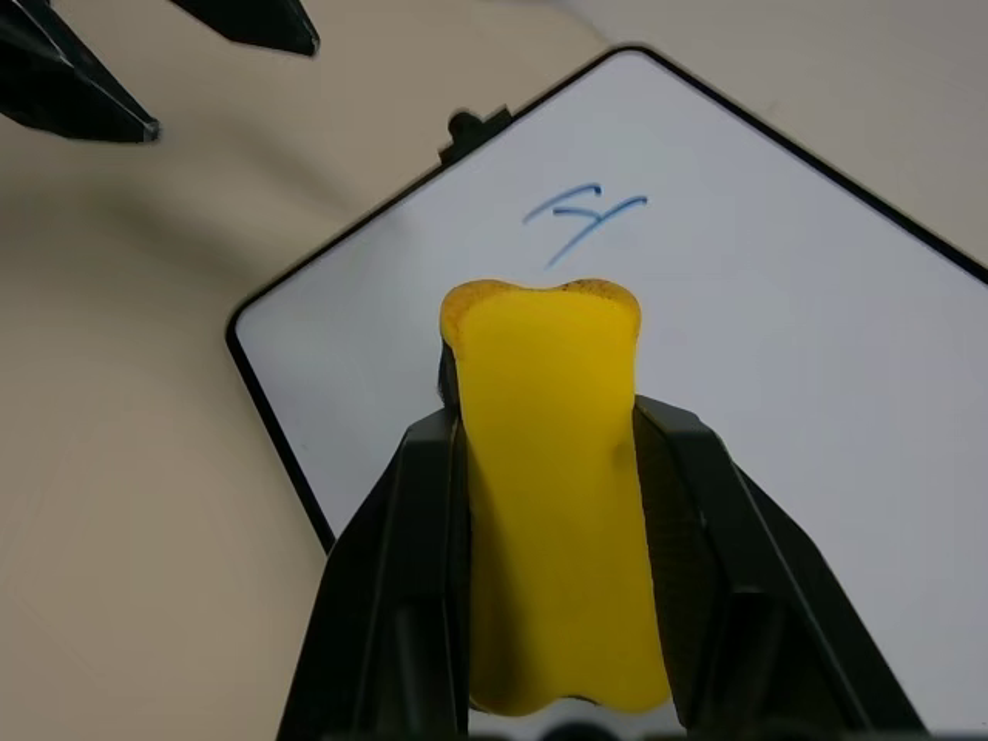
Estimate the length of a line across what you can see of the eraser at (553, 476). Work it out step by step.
True size ≈ 6.2 cm
Edges: (538, 288), (571, 696)
Size in the image = √((571 − 538)² + (696 − 288)²) = 409 px
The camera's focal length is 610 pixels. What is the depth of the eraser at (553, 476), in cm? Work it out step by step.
Depth = focal length × true size ÷ size in the image = 610 × 6.2 ÷ 409 = 9.2 cm
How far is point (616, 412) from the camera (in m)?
0.096
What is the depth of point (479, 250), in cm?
21.7
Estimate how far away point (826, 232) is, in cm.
19.0
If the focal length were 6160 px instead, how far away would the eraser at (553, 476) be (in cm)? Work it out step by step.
Depth = focal length × true size ÷ size in the image = 6160 × 6.2 ÷ 409 = 93.4 cm
